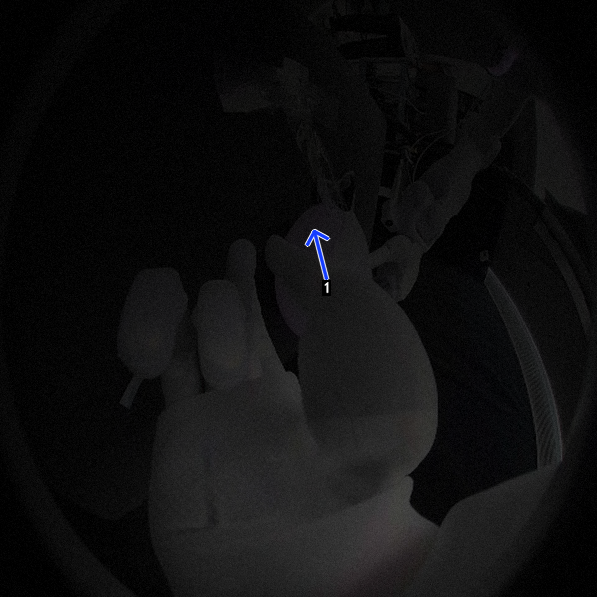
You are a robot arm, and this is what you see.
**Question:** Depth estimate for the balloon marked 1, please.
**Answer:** Around 20.9 cm.

